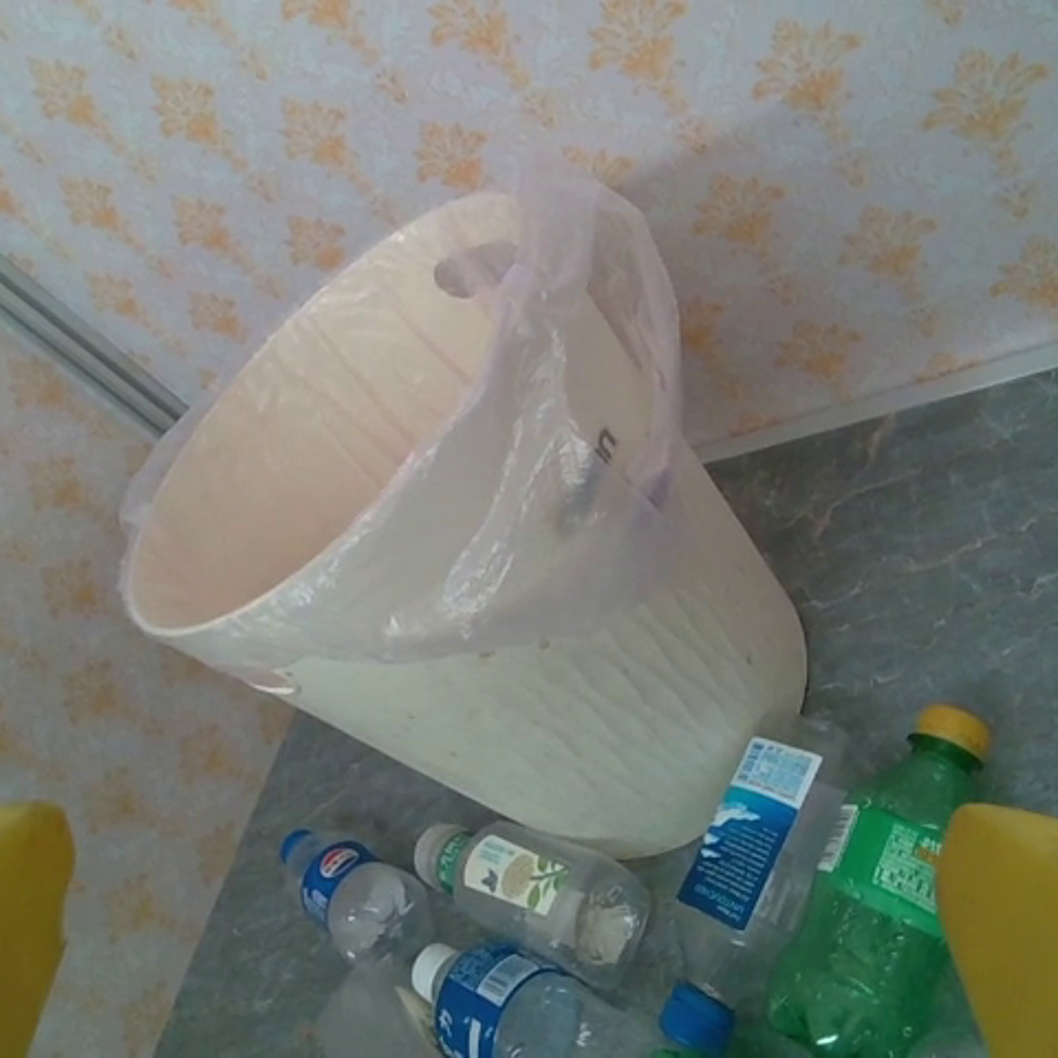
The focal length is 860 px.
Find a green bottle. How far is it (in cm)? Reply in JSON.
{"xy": [851, 992], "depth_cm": 34.3}
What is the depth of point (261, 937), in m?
0.661
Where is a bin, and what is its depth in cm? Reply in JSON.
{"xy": [444, 527], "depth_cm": 30.1}
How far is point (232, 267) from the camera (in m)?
0.693
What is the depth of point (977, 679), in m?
0.436
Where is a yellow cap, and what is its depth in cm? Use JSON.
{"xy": [944, 721], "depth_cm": 38.9}
